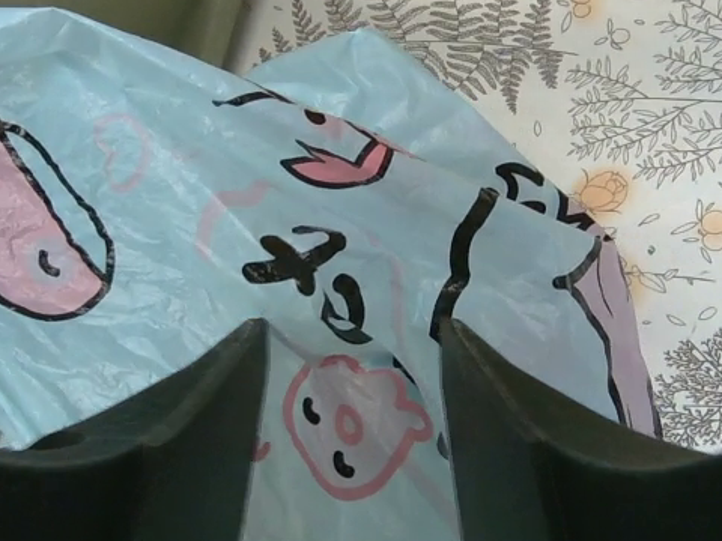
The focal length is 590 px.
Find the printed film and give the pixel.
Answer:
(57, 236)

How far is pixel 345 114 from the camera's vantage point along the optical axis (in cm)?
19.6

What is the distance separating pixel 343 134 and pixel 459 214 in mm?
36

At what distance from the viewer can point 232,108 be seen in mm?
144

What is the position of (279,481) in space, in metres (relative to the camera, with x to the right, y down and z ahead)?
(-0.019, 0.049, 0.139)

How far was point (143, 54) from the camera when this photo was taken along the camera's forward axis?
0.14m

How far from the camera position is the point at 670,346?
0.25 meters

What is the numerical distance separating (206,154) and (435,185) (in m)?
0.06

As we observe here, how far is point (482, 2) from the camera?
26.0 cm

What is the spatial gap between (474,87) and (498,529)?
217 mm

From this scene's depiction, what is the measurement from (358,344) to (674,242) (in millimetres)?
168

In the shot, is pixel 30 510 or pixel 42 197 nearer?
pixel 30 510

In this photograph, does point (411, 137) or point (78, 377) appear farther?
point (411, 137)

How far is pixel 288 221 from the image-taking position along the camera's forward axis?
13.8 cm

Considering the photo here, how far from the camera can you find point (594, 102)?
0.25 m

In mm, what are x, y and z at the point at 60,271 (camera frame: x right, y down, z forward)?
(-75, 0, 147)

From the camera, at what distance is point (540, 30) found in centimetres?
25.2

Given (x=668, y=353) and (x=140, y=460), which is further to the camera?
(x=668, y=353)
